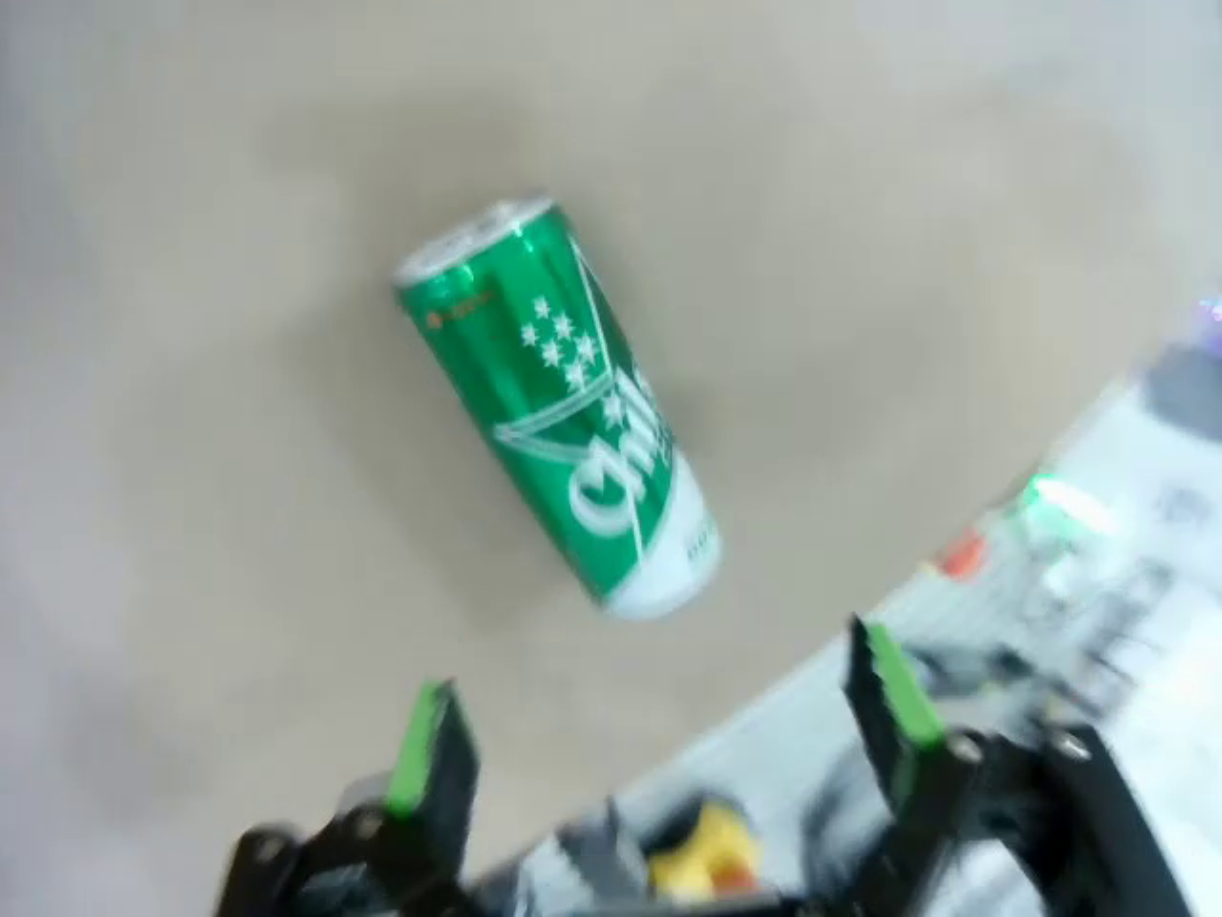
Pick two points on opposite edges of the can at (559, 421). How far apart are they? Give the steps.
True size ≈ 4.8 cm
Edge pixels: (497, 456), (642, 375)
Apparent size = √((642 − 497)² + (456 − 375)²) = 166 px
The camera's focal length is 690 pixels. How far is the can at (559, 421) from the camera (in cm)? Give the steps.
Depth = focal length × true size / apparent size = 690 × 4.8 / 166 = 20.0 cm
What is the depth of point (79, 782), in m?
0.217
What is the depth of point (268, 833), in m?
0.088
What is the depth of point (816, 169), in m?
0.240
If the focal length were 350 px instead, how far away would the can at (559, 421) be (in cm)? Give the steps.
Depth = focal length × true size / apparent size = 350 × 4.8 / 166 = 10.1 cm
